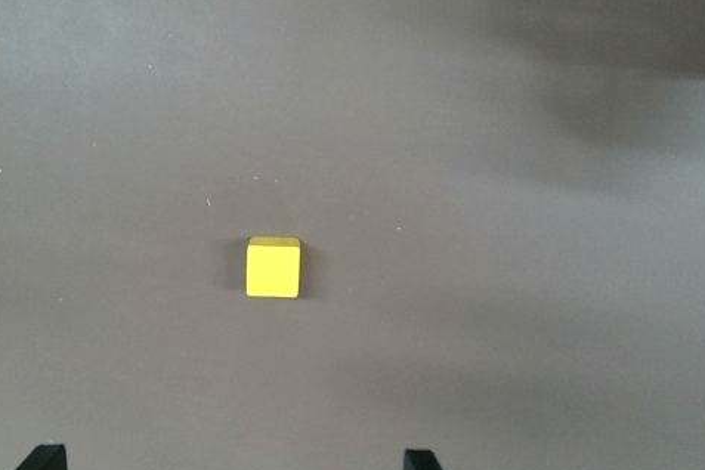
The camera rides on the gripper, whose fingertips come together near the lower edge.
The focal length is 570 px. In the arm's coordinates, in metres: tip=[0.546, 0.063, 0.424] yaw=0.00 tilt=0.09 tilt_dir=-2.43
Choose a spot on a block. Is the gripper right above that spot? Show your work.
Block: at (272, 259)
Where the gripper would land: (291, 247)
Gap right in the picture ≈ -0.018 m
Gap up in the picture ≈ -0.011 m
Picture right, in the arm's axes = (cos(yaw), sin(yaw)) = (cos(0.00), sin(0.00)) = (1.000, 0.000)
Picture up, in the arm's axes = (-sin(yaw), cos(yaw)) = (0.000, 1.000)
Move = gap right * picture right + gap up * picture up = -0.018 * (1.000, 0.000) + (-0.011) * (0.000, 1.000) = (-0.018, -0.011) m
Target = tip + move = (0.546, 0.063) + (-0.018, -0.011) = (0.528, 0.052) m
Length of the move = sqrt((-0.018)^2 + (-0.011)^2) = 0.021 m
Lined up (within 0.02 m)? 0.021 >= 0.02, so no
